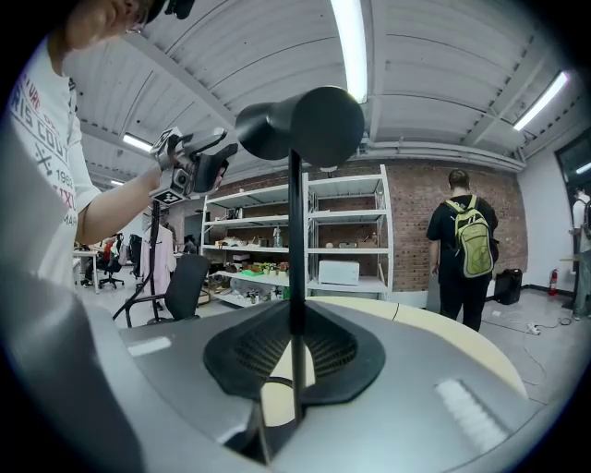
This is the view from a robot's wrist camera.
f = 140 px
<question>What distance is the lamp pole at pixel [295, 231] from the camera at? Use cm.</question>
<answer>Roughly 10.6 centimeters.</answer>
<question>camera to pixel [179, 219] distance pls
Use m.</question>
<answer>Roughly 3.668 meters.</answer>
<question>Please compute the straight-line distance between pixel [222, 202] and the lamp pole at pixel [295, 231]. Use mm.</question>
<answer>Roughly 2624 millimeters.</answer>
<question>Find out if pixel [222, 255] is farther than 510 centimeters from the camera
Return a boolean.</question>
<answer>False</answer>
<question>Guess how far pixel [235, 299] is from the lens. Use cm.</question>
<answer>Roughly 206.6 centimeters.</answer>
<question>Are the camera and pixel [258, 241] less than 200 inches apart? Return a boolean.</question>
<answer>True</answer>
